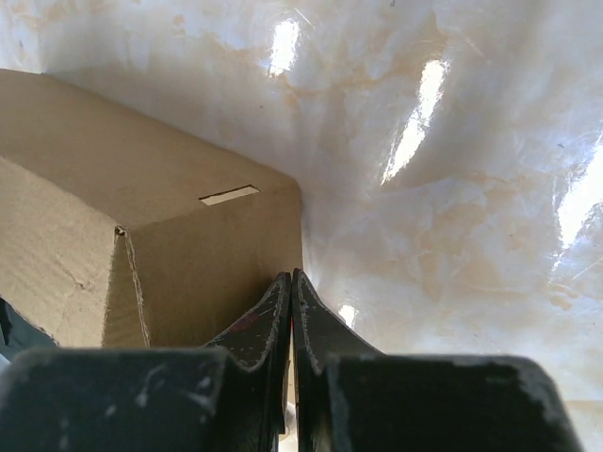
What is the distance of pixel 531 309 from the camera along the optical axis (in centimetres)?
13.7

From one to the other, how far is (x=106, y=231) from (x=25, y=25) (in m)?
0.205

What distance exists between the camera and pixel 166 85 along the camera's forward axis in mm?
179

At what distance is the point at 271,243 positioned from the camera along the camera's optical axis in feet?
0.466

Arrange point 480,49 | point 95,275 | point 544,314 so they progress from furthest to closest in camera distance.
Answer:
point 544,314 > point 480,49 > point 95,275

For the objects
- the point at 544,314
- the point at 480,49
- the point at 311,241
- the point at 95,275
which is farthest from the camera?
the point at 311,241

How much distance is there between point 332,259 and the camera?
0.170 meters

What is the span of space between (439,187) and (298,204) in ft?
0.193

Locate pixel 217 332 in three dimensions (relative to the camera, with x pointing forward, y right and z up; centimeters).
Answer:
(11.9, -2.7, -3.3)

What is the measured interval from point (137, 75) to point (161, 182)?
0.103 m

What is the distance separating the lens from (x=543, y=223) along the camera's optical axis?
125mm

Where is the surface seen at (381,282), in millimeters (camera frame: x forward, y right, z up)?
(163, 35, -24)

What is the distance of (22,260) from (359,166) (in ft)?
0.387

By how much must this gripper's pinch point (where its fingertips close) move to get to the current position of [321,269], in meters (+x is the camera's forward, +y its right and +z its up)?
(0.026, 0.013, 0.001)

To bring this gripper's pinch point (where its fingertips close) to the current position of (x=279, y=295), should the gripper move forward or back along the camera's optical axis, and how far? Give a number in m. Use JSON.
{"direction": "back", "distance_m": 0.035}

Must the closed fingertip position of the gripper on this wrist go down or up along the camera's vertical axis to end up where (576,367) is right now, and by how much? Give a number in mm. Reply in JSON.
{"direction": "down", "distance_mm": 32}

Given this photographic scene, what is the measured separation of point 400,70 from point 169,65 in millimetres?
110

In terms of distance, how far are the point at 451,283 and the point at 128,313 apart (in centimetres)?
11.8

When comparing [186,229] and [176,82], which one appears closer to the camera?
[186,229]

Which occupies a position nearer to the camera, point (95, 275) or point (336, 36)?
point (95, 275)

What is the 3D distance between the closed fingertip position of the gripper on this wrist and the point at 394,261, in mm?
44

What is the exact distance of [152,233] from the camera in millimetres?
92

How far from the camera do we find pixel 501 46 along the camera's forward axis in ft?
0.369

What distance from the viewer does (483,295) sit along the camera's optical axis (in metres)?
0.143

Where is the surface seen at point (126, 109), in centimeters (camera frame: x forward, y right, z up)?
(19.3, -9.2, 6.3)

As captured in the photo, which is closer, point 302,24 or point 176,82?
point 302,24

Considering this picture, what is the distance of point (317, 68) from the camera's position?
142 mm
